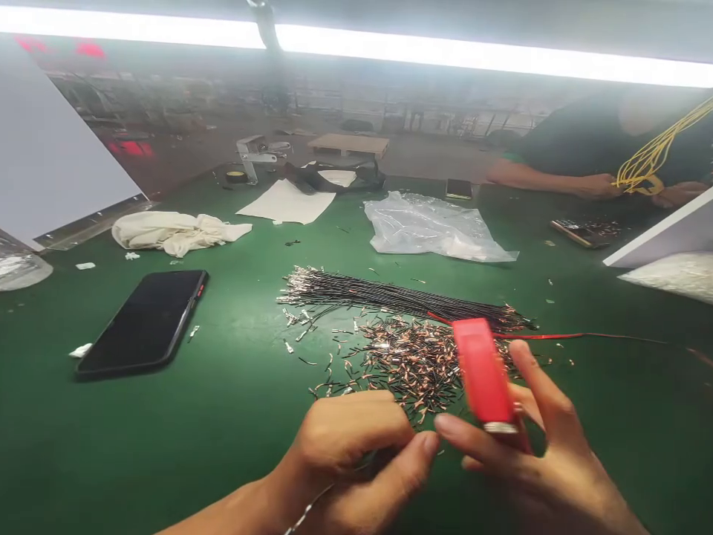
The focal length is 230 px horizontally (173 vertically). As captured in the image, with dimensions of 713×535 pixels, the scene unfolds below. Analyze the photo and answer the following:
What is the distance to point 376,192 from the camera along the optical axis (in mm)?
637

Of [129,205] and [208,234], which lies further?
[129,205]

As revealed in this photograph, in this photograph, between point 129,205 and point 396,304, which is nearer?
point 396,304

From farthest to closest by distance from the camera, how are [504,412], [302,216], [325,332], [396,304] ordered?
1. [302,216]
2. [396,304]
3. [325,332]
4. [504,412]

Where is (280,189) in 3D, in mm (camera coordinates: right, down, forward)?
(-201, -277, 635)

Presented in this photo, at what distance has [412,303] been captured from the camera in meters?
0.324

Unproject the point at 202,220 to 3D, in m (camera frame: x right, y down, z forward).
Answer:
(-0.271, -0.112, 0.435)

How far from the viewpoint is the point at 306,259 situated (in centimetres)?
40.7

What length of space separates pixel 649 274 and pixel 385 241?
18.02 inches

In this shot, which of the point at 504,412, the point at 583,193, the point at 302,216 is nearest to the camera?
the point at 504,412

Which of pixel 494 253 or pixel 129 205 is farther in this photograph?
pixel 129 205

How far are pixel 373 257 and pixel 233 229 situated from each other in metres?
0.274

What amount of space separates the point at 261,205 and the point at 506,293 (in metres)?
0.553

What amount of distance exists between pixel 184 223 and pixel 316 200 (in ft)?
0.921

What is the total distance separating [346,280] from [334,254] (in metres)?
0.094

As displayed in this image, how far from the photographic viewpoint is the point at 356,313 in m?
0.318

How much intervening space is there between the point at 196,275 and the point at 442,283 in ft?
1.206

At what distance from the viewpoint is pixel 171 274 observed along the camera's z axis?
0.348m

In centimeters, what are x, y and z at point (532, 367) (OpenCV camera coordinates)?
(11.4, 8.6, 14.6)

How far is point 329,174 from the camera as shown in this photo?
697 millimetres

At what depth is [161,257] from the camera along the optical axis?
0.407 metres

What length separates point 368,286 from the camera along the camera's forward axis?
34.4 cm

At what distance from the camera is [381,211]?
0.462 metres
